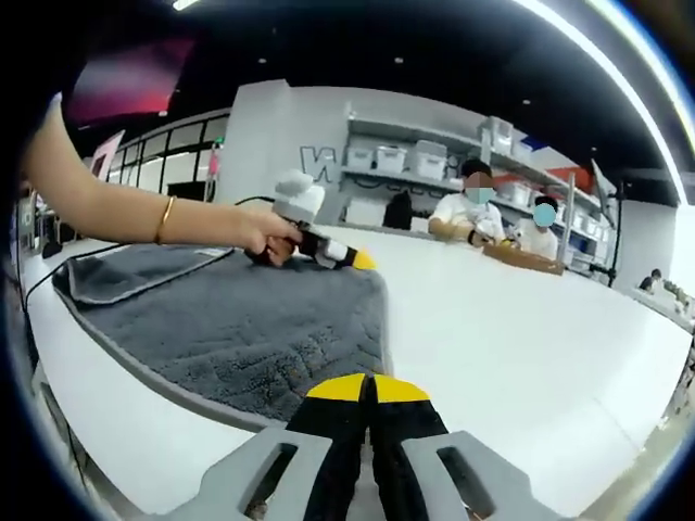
Does the camera see pixel (255, 401) from a shorter distance than the towel located at (250, 326)? Yes
I'd like to know the distance between the towel located at (250, 326) and pixel (256, 154). Answer in inches. Answer in a sentence. From the towel located at (250, 326) to pixel (256, 154) it is 116.0 inches.
Range to pixel (349, 121), in inches? Tell me briefly. The z-distance from the camera to pixel (349, 121) is 75.4 inches.
Determine whether pixel (497, 248) is located at a distance greater than 16 inches from the camera. Yes
Guess how far pixel (380, 139) is from the lens. Answer in inches. Tell me briefly. The photo places pixel (380, 139) at a depth of 95.6 inches.
Of pixel (256, 154) and pixel (375, 237), which one is farther from the camera? Answer in a sentence. When pixel (375, 237) and pixel (256, 154) are compared by camera distance, the farther is pixel (256, 154).
Let me know the depth of pixel (530, 289). Answer in inches. Answer in a sentence. Seen from the camera, pixel (530, 289) lies at a depth of 15.7 inches.
